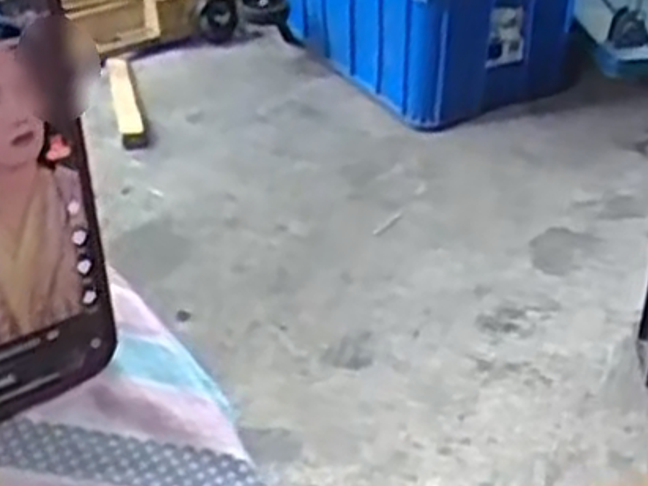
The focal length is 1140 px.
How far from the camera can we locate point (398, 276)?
1.87m

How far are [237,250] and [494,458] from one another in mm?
624

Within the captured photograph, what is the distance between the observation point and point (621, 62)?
2242mm

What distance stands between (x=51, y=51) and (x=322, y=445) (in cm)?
120.1

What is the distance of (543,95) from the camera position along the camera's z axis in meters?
2.36

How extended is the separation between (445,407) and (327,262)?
398mm

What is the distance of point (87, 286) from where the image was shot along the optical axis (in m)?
0.43

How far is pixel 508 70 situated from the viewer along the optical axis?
233.1cm

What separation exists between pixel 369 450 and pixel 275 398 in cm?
15.3

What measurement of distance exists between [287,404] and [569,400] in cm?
39.9

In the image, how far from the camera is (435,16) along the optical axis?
2.20 m

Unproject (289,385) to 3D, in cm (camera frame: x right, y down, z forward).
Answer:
(-4.8, 20.1, 163.6)

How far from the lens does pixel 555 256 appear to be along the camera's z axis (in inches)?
76.19

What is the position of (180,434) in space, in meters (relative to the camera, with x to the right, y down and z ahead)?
(-0.050, 0.067, 0.411)

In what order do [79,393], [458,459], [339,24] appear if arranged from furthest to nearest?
[339,24]
[458,459]
[79,393]

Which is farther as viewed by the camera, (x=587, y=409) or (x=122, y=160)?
(x=122, y=160)

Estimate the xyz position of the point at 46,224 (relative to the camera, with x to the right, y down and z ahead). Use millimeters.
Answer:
(-100, -7, 416)

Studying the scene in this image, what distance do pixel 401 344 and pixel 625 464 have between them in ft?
1.25

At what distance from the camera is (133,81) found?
2.43 meters

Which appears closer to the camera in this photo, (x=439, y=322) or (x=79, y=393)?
(x=79, y=393)

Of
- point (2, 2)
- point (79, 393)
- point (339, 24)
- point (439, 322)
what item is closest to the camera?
point (2, 2)

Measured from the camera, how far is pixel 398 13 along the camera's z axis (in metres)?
2.26
